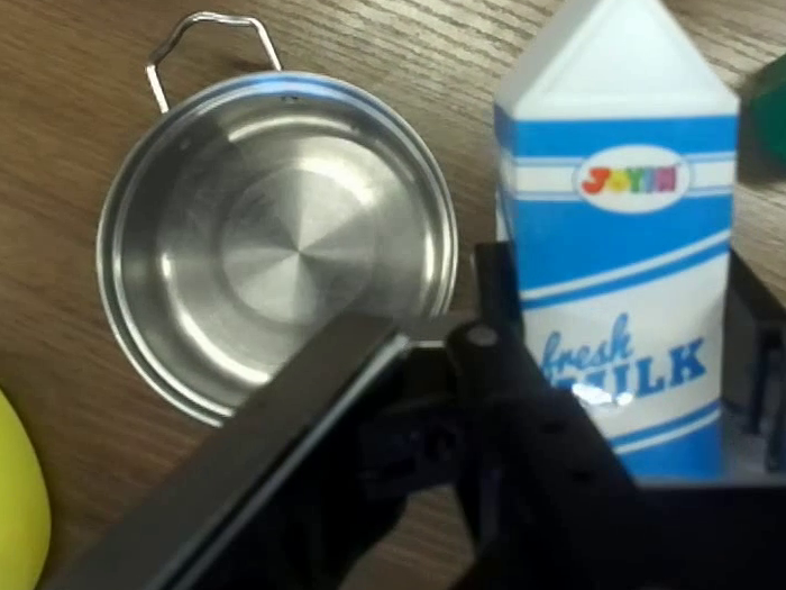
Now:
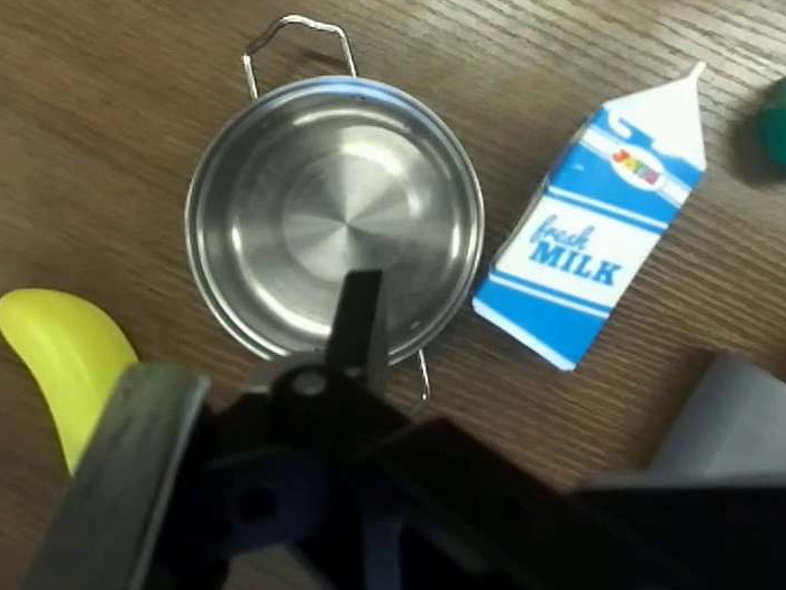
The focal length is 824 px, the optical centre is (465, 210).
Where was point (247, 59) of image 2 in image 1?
[152, 66]
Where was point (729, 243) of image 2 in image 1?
hidden
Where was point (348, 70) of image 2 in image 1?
[274, 68]
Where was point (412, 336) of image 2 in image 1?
hidden
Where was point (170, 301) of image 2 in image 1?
[65, 356]
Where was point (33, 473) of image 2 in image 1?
out of view
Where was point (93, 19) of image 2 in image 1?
out of view
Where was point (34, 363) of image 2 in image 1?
out of view
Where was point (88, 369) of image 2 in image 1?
out of view
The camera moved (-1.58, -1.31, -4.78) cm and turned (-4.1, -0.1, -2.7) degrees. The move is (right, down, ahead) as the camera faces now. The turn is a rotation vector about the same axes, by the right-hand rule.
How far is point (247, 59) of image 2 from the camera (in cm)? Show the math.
Match in image 1: (152, 66)
Lens distortion: small
Without the rotation = (152, 66) rotated by (4.1, 0.1, 2.7) degrees = (157, -10)
Shift in x = 157 - 247 = -90 px
Pixels from centre = 157 - 465 = -308 px
Depth = (focal length · move right - pixels from centre · move ahead) / shift = (824 · (-1.58) - (-308) · (-4.78)) / (-90) = (-1301.92 - 1472.24) / (-90) = -2774.16 / (-90) = 30.8 cm
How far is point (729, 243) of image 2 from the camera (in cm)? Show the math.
Match in image 1: hidden, so can't triangulate
Depth ≈ 30.6 cm
